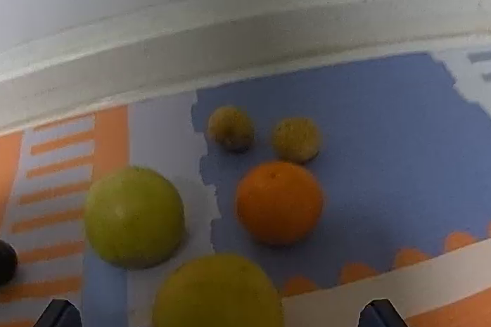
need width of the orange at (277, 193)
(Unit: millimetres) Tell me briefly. To fit around the orange at (277, 193), the fingers should spread 39 millimetres.
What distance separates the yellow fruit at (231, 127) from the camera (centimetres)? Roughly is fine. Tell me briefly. Along the camera's viewing axis, the yellow fruit at (231, 127) is 25 centimetres out.
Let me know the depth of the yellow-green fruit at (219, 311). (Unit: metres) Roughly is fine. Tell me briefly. Along the camera's viewing axis, the yellow-green fruit at (219, 311) is 0.14 metres out.
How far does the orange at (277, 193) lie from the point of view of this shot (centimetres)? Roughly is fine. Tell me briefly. The camera sees the orange at (277, 193) at a depth of 19 centimetres.
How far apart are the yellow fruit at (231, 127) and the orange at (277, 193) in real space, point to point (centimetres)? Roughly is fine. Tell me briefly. Between the yellow fruit at (231, 127) and the orange at (277, 193), the distance is 7 centimetres.
